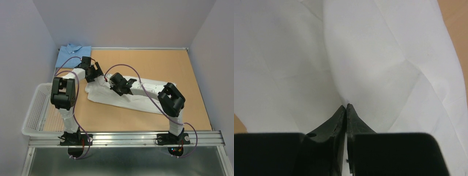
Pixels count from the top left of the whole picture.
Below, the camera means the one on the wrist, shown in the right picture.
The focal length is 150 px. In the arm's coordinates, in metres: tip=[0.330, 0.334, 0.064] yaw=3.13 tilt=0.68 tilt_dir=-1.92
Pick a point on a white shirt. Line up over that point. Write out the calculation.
White shirt: pixel (387, 58)
Where the gripper would land: (343, 102)
Error right in the image ≈ 0.052 m
Error up in the image ≈ 0.049 m
Image right, in the arm's axes = (cos(yaw), sin(yaw)) = (cos(3.13), sin(3.13)) = (-1.000, 0.012)
Image up, in the arm's axes = (-sin(yaw), cos(yaw)) = (-0.012, -1.000)
Move = error right × image right + error up × image up = 0.052 × (-1.000, 0.012) + 0.049 × (-0.012, -1.000) = (-0.053, -0.048) m
Target = tip + move = (0.330, 0.334) + (-0.053, -0.048) = (0.277, 0.286) m
Distance to move = √((-0.053)² + (-0.048)²) = 0.072 m
Already lined up (within 0.02 m)? 0.072 ≥ 0.02, so no
